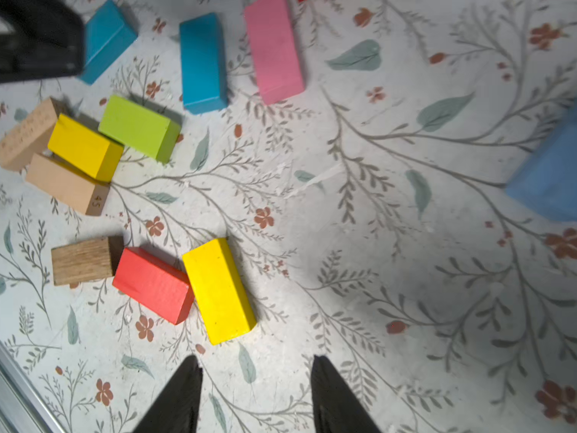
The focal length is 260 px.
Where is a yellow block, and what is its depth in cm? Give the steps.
Position in the image: (221, 300)
Edge pixels: (196, 299), (241, 282)
Size in pixels = sqrt((241 - 196)**2 + (299 - 282)**2) = 48 px
Physical size ~ 3.2 cm
Depth = focal length * physical size / size in pixels = 260 * 3.2 / 48 = 17.3 cm
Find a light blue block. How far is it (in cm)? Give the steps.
Position in the image: (201, 35)
Edge pixels: (181, 65), (224, 62)
Size in pixels = sqrt((224 - 181)**2 + (65 - 62)**2) = 43 px
Physical size ~ 3.2 cm
Depth = focal length * physical size / size in pixels = 260 * 3.2 / 43 = 19.3 cm
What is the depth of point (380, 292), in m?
0.156
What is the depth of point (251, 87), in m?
0.186
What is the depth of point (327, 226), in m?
0.167
